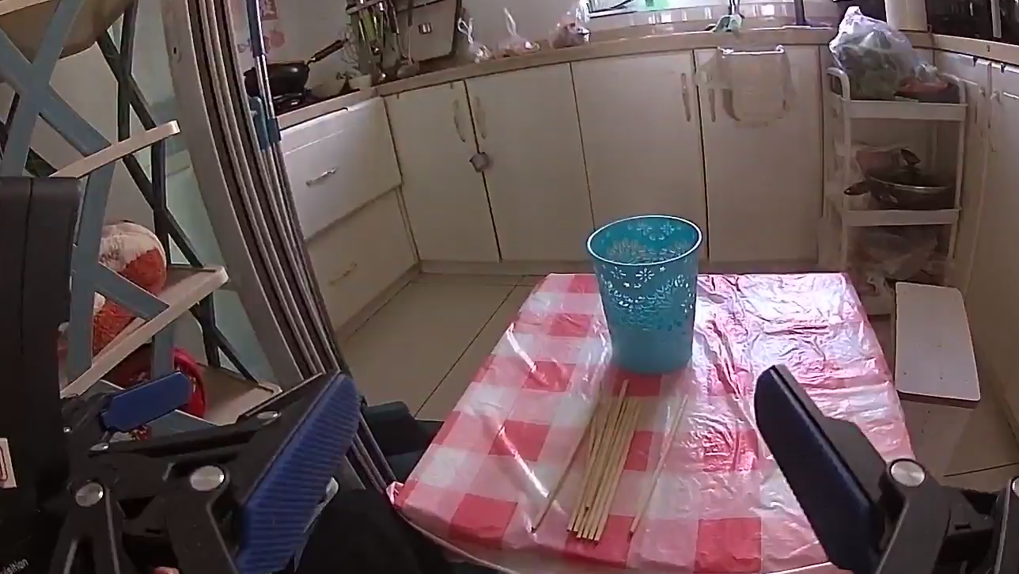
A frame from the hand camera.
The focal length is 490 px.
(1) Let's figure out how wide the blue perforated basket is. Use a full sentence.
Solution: The true width of the blue perforated basket is 10.7 cm.
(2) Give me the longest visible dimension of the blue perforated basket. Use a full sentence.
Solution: Measured end to end, the blue perforated basket is approximately 19.5 cm.
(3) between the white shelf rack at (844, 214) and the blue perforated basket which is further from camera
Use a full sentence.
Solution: As for the white shelf rack at (844, 214) and the blue perforated basket, the farther away is the white shelf rack.
